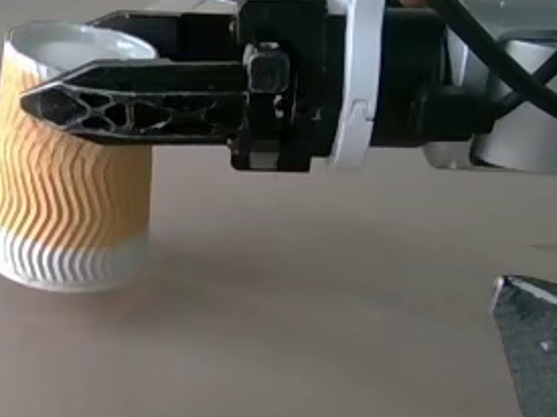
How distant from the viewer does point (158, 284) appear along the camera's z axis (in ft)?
1.146

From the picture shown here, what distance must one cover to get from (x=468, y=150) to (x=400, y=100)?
1.26 inches

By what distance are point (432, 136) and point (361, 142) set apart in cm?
2.4

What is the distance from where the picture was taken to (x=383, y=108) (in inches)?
10.97

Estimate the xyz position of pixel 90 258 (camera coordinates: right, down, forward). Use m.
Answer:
(-0.076, 0.020, 0.321)

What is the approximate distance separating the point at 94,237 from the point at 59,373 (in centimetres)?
5.8

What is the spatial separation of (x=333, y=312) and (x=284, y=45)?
0.134 meters

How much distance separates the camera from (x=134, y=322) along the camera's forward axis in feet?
1.060

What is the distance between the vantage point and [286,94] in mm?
269

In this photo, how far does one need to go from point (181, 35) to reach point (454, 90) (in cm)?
12.4

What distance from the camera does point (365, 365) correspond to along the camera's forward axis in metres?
0.328

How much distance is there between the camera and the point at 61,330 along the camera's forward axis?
30.9 centimetres

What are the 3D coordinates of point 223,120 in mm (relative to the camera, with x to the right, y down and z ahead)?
(-19, -30, 278)

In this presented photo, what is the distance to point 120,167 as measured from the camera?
0.308 metres

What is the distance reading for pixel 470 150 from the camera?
29.0 centimetres

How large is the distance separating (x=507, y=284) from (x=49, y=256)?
0.794ft

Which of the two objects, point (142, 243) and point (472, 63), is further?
point (142, 243)

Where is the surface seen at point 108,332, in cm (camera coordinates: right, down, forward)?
(-6.8, 5.0, 31.3)

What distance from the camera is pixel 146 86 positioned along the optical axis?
0.895 feet
